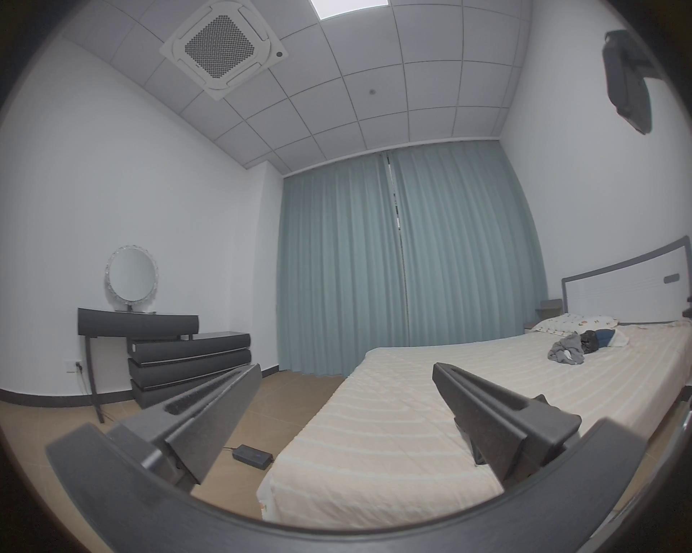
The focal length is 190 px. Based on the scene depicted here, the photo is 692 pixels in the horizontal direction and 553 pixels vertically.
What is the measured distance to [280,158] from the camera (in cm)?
235.9

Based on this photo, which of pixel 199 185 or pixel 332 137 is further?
pixel 332 137

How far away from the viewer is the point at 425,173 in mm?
2070

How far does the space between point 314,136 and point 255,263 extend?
1764 mm

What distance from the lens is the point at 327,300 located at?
2.198 metres

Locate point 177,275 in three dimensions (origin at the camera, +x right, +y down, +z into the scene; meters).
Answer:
(-1.679, -0.013, 1.491)

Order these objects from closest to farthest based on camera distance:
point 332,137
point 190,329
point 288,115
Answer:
point 190,329 < point 288,115 < point 332,137

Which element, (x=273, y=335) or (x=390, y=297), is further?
(x=273, y=335)

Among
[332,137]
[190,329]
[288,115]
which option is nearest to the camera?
[190,329]

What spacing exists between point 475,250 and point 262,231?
100.53 inches

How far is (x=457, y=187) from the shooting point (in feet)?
6.300

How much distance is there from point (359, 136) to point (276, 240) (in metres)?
1.791

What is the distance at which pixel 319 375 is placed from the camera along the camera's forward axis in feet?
6.891

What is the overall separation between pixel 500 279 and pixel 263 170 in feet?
10.832

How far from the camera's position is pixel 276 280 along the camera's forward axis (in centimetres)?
246.4

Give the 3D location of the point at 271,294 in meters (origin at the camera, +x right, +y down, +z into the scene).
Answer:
(-0.953, 0.232, 2.341)

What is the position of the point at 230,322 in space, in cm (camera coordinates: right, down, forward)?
(-141.9, 56.9, 206.7)

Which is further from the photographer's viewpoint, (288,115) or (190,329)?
(288,115)

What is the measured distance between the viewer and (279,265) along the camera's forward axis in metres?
2.496

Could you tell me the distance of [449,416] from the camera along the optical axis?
0.448 meters

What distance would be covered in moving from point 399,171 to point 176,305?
2.963 metres

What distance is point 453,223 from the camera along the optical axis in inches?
74.18

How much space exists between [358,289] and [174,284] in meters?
1.946
